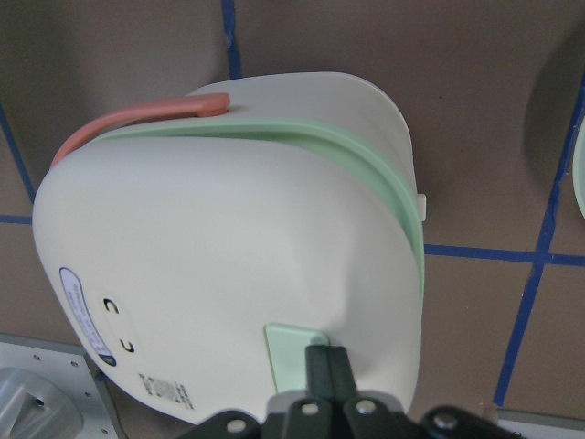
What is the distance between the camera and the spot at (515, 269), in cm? approximately 35.2 cm
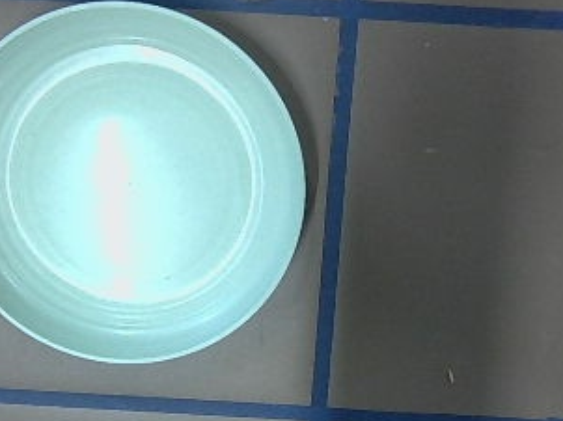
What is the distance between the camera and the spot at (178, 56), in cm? approximately 47.6 cm
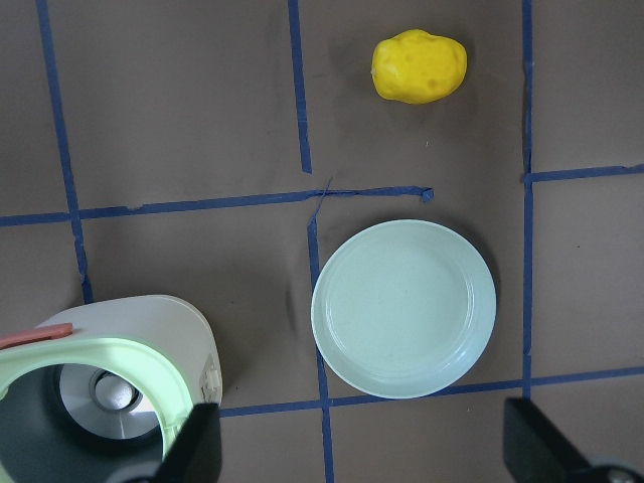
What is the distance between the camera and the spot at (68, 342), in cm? approximately 34.5 cm
